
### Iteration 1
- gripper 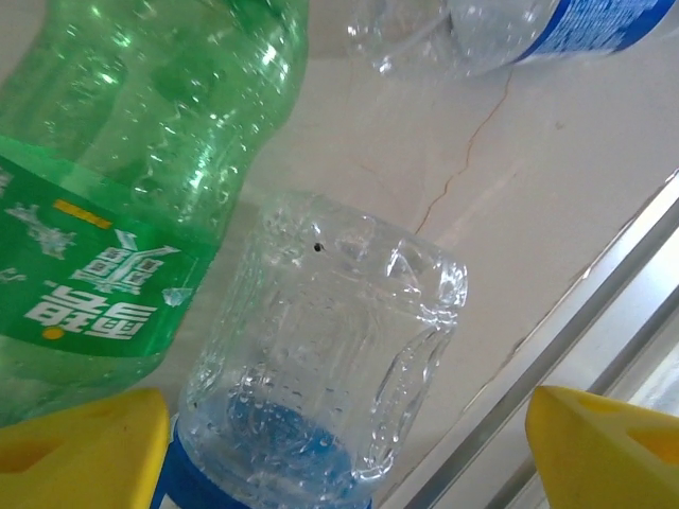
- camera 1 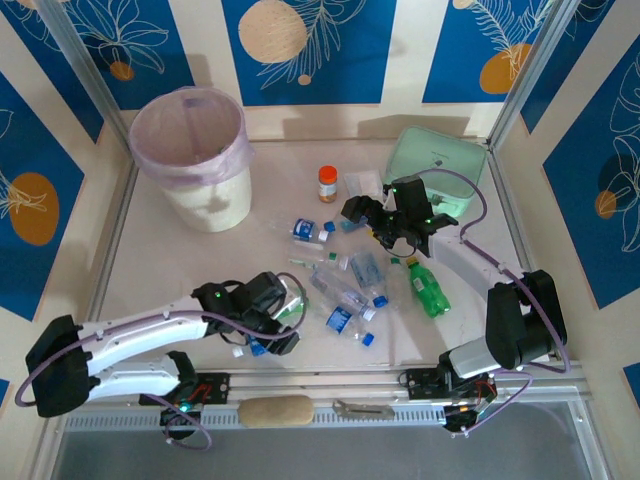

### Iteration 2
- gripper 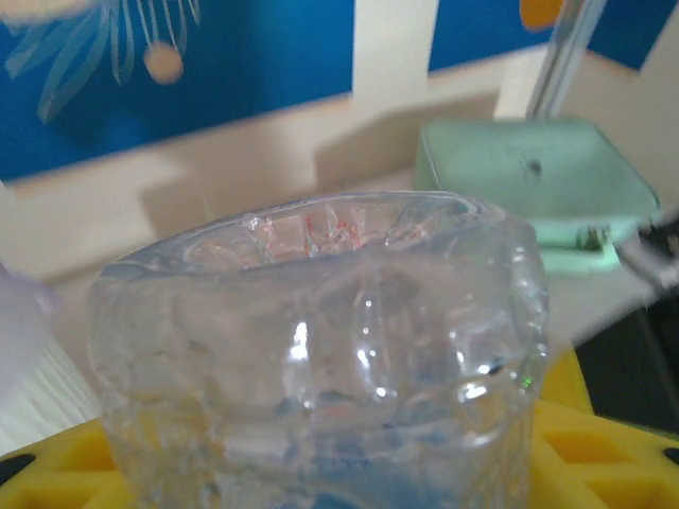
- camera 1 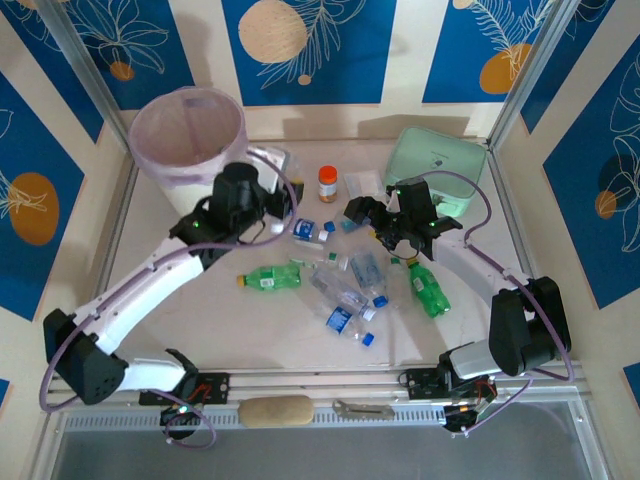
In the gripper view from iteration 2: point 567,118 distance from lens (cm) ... 59
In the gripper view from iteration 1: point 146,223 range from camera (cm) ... 9
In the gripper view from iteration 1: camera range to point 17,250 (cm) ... 8
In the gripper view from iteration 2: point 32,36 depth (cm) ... 36
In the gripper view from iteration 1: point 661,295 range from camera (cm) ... 18
